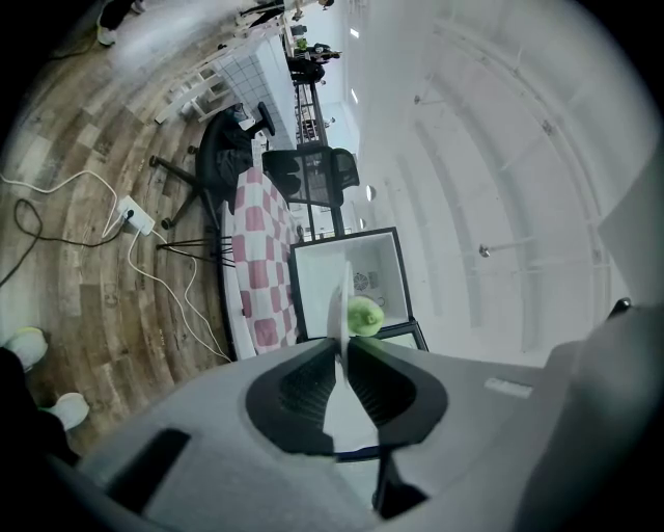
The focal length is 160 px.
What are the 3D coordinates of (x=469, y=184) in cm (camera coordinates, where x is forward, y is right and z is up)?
(236.3, 270.6, 161.4)

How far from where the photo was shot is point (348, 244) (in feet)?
2.333

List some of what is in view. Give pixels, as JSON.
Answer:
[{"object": "green stem", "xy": [363, 316]}, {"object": "plate", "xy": [339, 302]}]

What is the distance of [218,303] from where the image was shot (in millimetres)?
1032

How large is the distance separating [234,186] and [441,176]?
4225 mm

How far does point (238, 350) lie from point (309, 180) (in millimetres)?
1403

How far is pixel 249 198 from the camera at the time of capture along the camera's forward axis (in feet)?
1.521

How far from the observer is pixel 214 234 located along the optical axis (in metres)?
1.079

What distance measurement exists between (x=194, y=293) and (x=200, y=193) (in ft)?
2.222

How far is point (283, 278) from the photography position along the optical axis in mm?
599

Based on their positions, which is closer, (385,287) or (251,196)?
(251,196)

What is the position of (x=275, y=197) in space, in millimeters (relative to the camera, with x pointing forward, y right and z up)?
(629, -259, 291)

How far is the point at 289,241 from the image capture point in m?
0.744

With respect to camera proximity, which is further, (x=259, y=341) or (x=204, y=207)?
(x=204, y=207)

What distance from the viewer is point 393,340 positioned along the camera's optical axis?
0.516 m

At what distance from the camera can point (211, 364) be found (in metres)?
0.802

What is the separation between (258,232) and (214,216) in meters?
0.856

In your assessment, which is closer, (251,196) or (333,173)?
(251,196)
